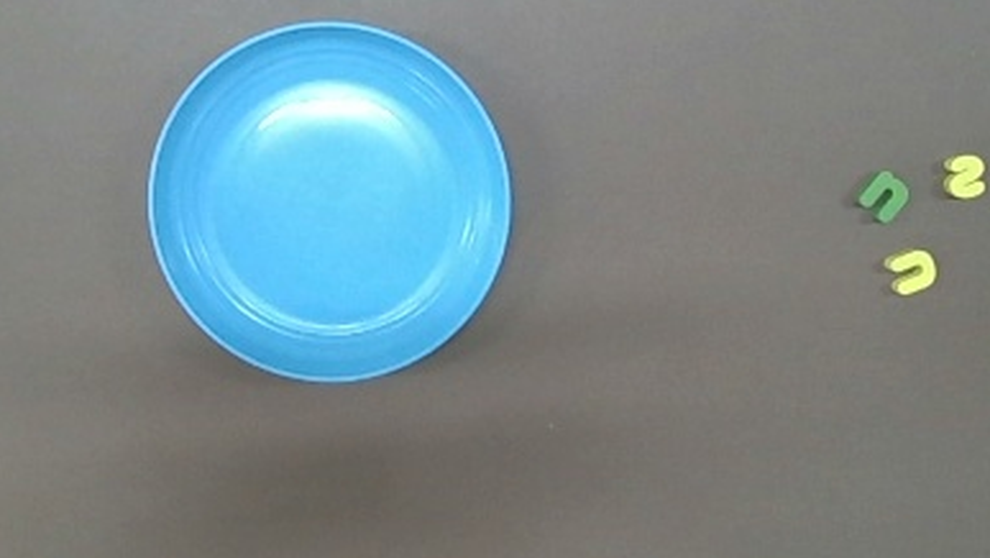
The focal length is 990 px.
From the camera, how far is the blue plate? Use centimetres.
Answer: roughly 55.6 cm
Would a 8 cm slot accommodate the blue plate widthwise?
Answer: no
